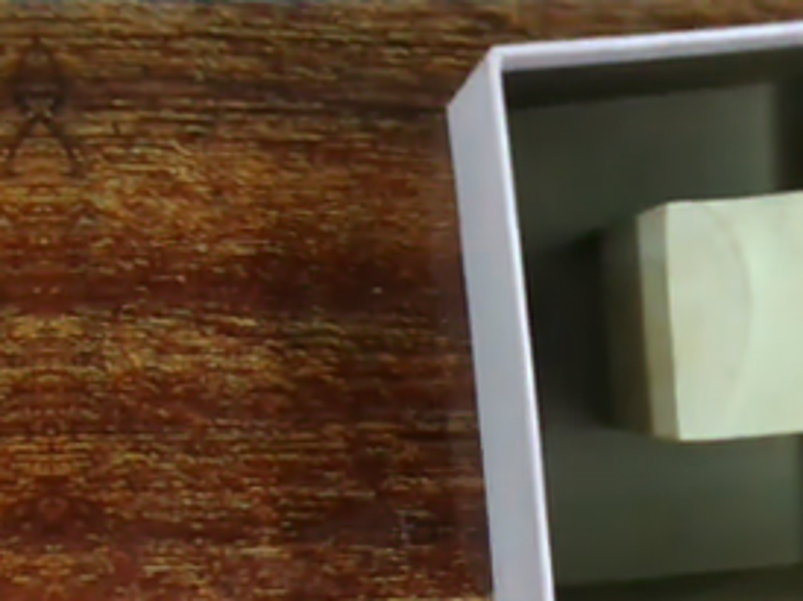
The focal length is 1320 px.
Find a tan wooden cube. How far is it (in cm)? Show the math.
Pixel: (763, 312)
Edges: (766, 196), (785, 432)
Apparent size = √((785 − 766)² + (432 − 196)²) = 237 px
Actual size ≈ 5.9 cm
Distance from the camera = focal length × actual size / apparent size = 1320 × 5.9 / 237 = 32.9 cm
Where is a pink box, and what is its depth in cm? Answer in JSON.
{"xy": [502, 382], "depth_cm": 34.3}
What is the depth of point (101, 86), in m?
0.380
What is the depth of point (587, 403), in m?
0.388
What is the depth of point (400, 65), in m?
0.384
